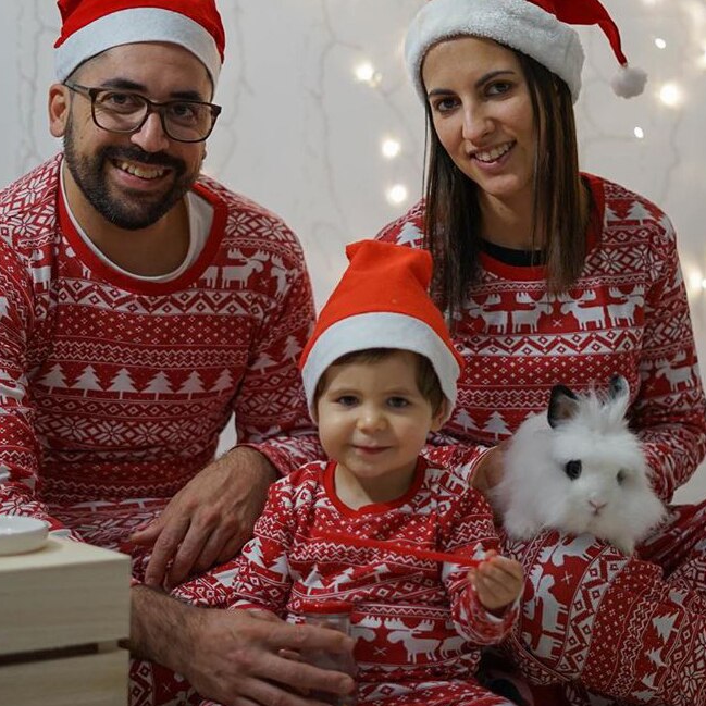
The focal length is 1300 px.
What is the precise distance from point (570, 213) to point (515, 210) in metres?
0.09

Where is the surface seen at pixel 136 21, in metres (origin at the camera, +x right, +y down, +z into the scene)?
(-0.35, -0.53, 2.07)

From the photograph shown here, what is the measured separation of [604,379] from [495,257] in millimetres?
273

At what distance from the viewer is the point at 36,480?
73.3 inches

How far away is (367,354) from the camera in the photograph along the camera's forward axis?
1.76m

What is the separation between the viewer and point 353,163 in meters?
3.25

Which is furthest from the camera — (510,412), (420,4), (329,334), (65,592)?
(420,4)

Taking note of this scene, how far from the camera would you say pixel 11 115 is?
128 inches

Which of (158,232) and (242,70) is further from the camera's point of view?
(242,70)

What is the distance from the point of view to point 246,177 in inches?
128

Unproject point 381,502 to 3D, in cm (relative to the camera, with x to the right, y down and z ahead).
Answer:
(4, 21, 180)

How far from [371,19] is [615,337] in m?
1.43

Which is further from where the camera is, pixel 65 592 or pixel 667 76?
pixel 667 76

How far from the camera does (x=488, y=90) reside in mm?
2103

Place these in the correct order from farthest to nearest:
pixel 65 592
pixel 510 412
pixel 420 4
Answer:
1. pixel 420 4
2. pixel 510 412
3. pixel 65 592

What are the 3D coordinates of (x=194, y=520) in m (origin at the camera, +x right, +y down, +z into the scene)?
(-0.24, 0.25, 1.94)

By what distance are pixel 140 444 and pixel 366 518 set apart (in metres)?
0.52

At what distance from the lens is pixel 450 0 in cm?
213

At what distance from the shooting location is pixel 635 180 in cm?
328

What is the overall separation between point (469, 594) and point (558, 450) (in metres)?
0.32

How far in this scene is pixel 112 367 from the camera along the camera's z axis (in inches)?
80.8

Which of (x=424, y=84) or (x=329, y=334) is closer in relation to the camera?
(x=329, y=334)

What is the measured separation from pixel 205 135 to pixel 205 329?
0.31 meters
